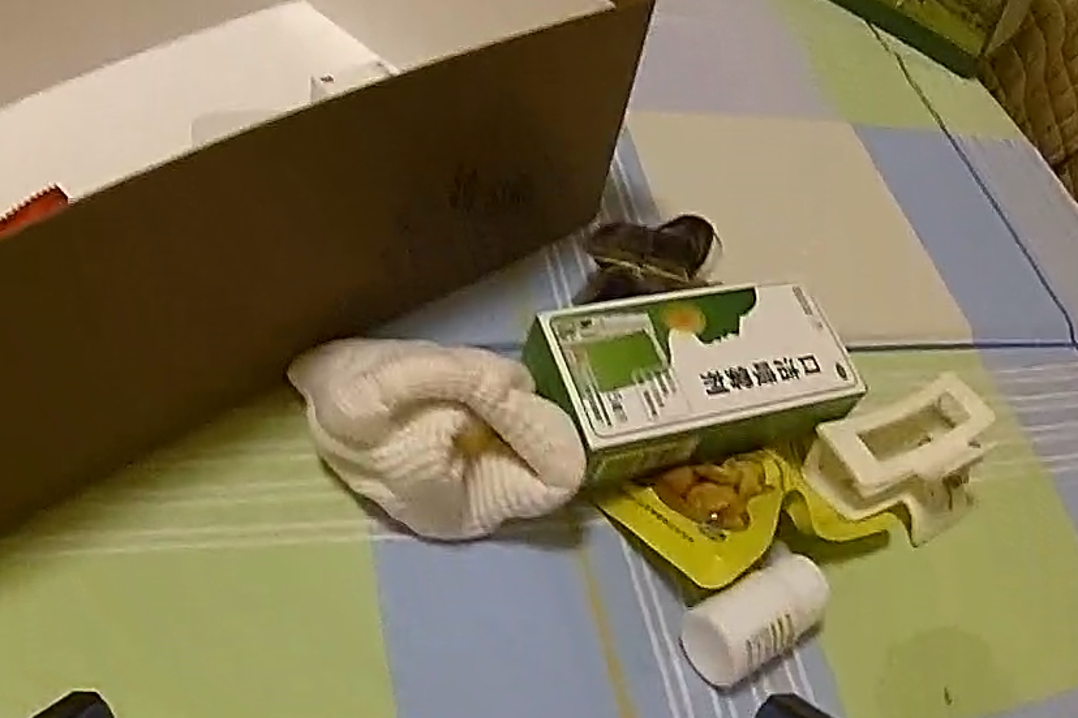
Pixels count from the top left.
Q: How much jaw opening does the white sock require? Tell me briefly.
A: The white sock: about 0.087 m.
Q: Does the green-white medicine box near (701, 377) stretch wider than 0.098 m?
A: no
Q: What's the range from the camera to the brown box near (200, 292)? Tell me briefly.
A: Roughly 0.296 m from the viewpoint.
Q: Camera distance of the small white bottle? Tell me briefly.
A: Its depth is about 0.289 m.
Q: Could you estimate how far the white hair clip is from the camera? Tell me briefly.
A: 0.340 m.
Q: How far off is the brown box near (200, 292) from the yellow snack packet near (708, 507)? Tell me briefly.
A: About 0.180 m apart.
